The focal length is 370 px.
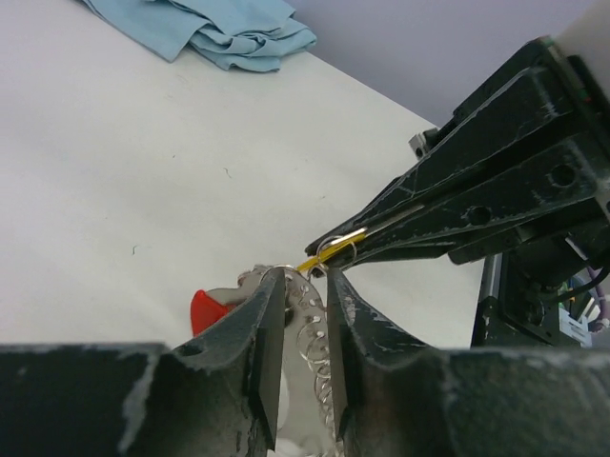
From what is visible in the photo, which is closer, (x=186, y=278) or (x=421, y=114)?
(x=186, y=278)

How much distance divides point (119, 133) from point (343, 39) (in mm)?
463

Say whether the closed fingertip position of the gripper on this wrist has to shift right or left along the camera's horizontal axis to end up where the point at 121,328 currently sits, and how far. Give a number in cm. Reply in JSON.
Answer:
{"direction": "left", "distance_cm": 13.5}

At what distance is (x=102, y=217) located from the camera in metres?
0.320

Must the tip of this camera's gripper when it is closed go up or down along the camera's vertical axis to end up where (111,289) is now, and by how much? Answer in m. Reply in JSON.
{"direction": "down", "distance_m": 0.029}

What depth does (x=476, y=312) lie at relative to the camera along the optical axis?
0.402 m

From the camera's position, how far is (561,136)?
0.133 m

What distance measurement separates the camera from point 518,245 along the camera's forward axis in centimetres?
17.1

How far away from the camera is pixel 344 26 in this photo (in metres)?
0.666

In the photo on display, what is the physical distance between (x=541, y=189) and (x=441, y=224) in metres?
0.039

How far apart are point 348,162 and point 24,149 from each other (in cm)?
34.8

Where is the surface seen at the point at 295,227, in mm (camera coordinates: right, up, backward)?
(-15, 1, -387)

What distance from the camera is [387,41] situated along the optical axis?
0.652 m

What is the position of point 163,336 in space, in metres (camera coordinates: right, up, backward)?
(-0.109, -0.081, -0.274)

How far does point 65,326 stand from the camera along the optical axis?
0.843 feet

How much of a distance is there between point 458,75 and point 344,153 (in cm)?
30.2

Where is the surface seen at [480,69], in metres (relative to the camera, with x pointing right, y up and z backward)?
(0.286, 0.267, -0.619)

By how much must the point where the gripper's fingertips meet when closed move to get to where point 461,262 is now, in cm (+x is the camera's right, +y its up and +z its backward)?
(8.5, 0.0, -5.5)

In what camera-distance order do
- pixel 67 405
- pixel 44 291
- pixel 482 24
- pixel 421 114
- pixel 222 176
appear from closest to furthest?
1. pixel 67 405
2. pixel 44 291
3. pixel 222 176
4. pixel 482 24
5. pixel 421 114

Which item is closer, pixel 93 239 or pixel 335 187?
pixel 93 239

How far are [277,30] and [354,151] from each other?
0.254 metres

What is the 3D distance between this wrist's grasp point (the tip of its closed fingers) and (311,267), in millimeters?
24

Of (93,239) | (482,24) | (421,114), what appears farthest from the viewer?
(421,114)

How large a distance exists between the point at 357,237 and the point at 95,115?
0.362 m

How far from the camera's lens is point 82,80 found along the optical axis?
1.387 feet

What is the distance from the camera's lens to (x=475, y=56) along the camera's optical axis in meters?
0.611

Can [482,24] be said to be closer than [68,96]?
No
